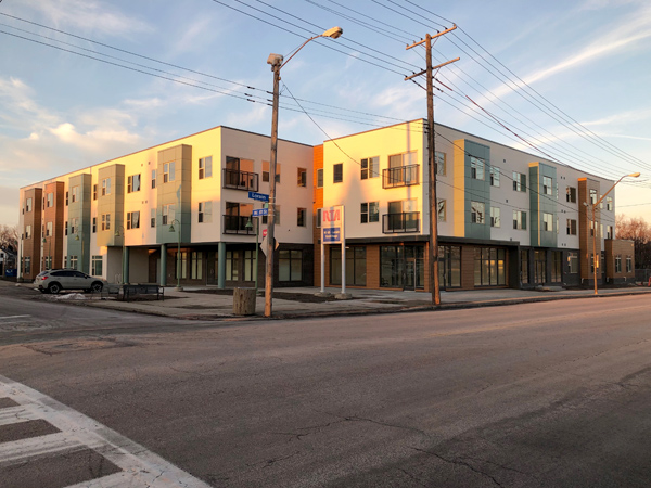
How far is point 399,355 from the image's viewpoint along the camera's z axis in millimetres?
9633

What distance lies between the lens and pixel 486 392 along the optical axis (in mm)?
6895

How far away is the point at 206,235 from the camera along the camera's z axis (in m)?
36.9

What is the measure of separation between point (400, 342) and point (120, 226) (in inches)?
1598

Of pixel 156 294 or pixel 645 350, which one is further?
pixel 156 294

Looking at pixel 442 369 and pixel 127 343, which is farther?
pixel 127 343

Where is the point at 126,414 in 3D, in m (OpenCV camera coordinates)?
(-2.25, 1.93, 5.70)

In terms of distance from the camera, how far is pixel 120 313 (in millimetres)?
19016

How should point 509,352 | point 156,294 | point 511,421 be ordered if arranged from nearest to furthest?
point 511,421 < point 509,352 < point 156,294

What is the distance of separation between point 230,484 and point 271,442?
3.00ft

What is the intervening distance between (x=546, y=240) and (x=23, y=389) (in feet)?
142

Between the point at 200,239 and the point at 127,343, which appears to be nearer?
the point at 127,343

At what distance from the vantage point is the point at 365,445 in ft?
15.8

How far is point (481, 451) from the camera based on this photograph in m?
4.71

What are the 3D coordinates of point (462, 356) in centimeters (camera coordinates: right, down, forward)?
(261, 214, 958)

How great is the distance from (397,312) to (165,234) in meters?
24.5

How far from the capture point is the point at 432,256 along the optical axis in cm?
2388

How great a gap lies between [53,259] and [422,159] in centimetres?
4440

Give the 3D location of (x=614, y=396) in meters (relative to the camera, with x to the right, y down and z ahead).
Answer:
(3.93, 2.07, 6.84)

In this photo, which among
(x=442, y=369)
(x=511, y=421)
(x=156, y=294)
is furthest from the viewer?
(x=156, y=294)

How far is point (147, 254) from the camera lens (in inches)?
1930

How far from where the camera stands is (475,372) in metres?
8.14

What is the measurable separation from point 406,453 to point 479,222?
33.7m
